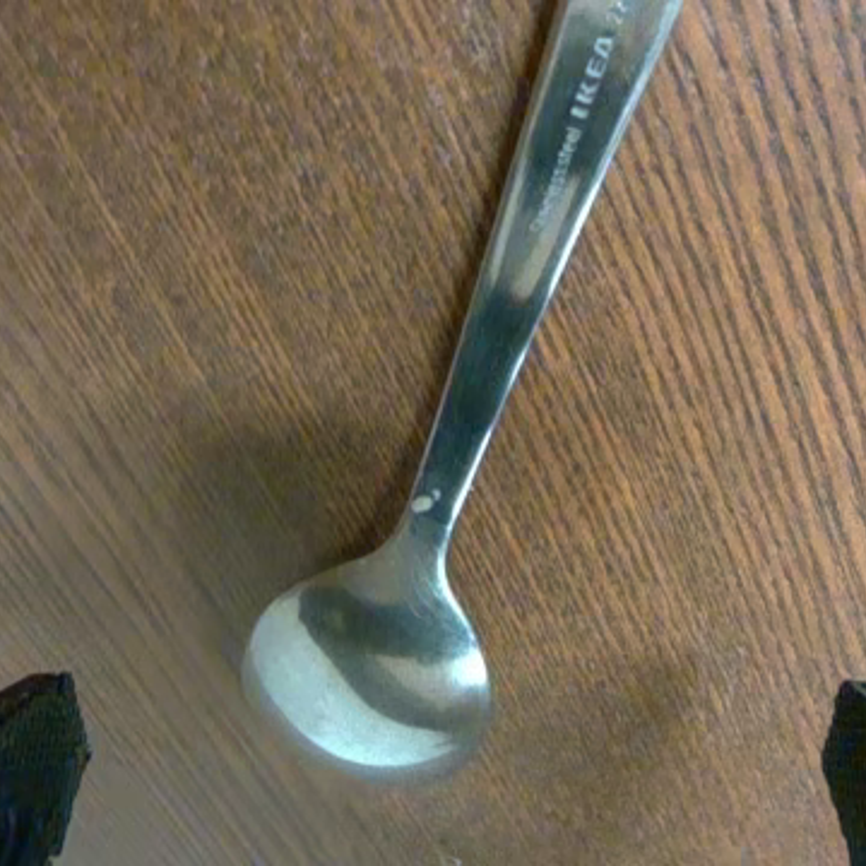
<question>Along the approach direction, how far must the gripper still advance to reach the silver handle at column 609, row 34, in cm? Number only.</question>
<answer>3.3</answer>
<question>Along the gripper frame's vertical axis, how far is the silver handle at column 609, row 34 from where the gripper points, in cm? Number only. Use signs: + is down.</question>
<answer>-7.6</answer>
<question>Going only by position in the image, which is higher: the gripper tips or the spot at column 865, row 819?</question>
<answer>the gripper tips</answer>
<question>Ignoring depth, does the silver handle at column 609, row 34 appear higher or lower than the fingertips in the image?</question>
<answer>higher</answer>
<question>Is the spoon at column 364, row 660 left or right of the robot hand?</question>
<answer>left</answer>
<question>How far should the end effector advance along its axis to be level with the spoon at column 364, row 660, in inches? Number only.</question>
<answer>1.4</answer>
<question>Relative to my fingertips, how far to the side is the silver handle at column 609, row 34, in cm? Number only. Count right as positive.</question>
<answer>2.0</answer>
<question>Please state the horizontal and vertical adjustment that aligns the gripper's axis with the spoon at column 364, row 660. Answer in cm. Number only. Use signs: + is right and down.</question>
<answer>-1.4, 2.3</answer>
